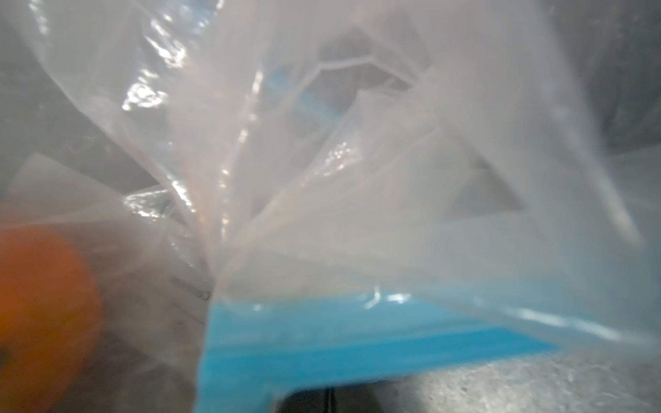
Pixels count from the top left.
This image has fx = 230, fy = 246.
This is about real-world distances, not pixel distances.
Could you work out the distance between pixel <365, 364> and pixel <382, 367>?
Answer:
18 mm.
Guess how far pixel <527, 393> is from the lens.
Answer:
89 mm.
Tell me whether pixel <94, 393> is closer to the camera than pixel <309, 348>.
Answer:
No.
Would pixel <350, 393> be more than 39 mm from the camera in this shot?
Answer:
Yes.
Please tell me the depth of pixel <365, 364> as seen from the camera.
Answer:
68 mm.
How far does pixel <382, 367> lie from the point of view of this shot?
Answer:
81 mm.
